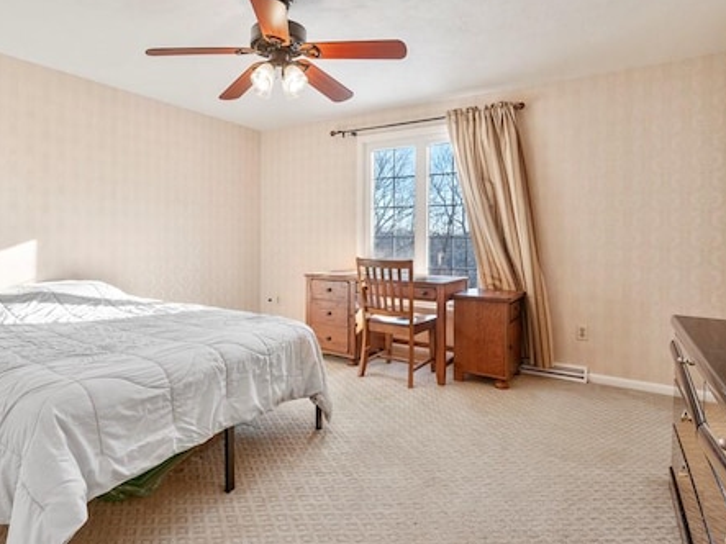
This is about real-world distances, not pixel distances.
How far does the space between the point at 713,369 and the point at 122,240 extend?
3823 mm

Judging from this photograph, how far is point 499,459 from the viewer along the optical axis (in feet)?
8.24

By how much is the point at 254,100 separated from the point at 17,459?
11.3 ft

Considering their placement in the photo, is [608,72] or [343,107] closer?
[608,72]

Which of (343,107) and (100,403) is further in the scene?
(343,107)

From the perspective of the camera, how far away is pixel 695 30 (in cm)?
298

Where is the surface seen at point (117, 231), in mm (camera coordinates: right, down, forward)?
(-2077, -339, 3656)

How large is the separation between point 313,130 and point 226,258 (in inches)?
65.5

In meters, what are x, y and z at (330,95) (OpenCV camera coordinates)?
(-0.20, -1.00, 2.58)

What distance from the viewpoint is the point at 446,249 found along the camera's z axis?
439cm

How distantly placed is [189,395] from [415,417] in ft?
5.42

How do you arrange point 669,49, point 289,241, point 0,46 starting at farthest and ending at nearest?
point 289,241 → point 669,49 → point 0,46

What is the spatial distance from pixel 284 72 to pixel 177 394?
1.62m

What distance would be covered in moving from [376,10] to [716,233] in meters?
2.75

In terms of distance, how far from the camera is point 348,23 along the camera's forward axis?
258 cm

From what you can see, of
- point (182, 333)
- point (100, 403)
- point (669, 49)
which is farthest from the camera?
point (669, 49)

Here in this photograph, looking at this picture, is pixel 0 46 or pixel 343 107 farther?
pixel 343 107

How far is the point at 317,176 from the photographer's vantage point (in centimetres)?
490

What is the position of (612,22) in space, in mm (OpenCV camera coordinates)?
(1412, -1449, 2805)

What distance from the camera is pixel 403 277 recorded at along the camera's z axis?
3.59 m

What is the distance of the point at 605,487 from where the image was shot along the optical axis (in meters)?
2.29

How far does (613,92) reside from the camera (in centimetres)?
367

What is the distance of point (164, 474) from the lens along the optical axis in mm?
1960
